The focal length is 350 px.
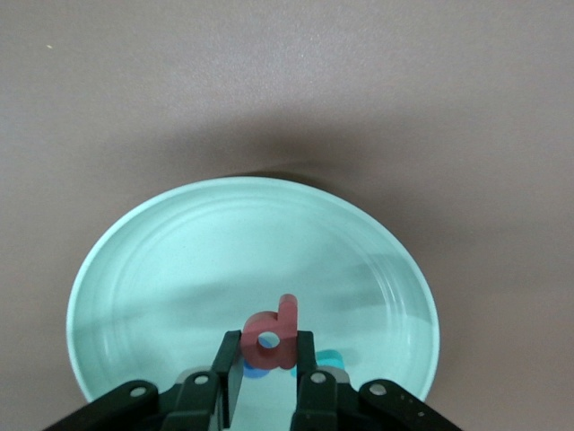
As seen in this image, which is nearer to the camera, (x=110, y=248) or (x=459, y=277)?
(x=110, y=248)

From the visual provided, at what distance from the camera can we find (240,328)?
20.4cm

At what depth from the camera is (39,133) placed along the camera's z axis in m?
0.174

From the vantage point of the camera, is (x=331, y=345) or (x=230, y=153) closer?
(x=230, y=153)

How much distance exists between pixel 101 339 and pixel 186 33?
0.166 metres

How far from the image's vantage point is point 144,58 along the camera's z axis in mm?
164

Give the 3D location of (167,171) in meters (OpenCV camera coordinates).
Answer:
(-0.064, -0.025, 0.181)

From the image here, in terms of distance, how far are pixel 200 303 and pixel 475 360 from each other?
17.5 centimetres

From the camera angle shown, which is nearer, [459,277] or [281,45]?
[281,45]

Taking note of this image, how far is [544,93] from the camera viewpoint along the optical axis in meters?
0.170

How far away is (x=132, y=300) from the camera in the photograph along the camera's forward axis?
0.637 feet

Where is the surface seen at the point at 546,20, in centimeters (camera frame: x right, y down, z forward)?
(11.9, -9.2, 16.0)

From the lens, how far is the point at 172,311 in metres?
0.200

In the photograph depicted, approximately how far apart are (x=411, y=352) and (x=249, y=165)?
0.445 ft

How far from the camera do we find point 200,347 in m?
0.207

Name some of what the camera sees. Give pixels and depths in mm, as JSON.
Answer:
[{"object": "green plate", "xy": [179, 268], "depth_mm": 192}]

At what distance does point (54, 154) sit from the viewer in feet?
0.583

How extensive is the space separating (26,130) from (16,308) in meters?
0.107
